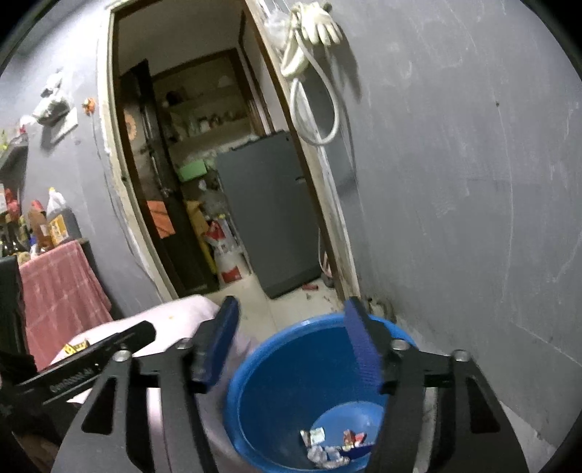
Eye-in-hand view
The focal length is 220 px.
what is distance of the spot at (112, 291) to the camera
Answer in cm. Tell me briefly.
The spot at (112, 291) sits about 67.1 cm away.
distance camera the grey fridge near (269, 215)
Answer in cm. Tell me briefly.
Somewhere near 115.0 cm.
what is distance of the spot at (463, 225) to the camera
Answer in cm. Tell me briefly.
About 39.3 cm from the camera.
Find out if the spot at (177, 123) is farther than 100 cm from the camera
Answer yes or no.
yes
Which of the open doorway near (189, 182) and the spot at (293, 244) is at the front, depth-wise? Tell me briefly.
That would be the spot at (293, 244).
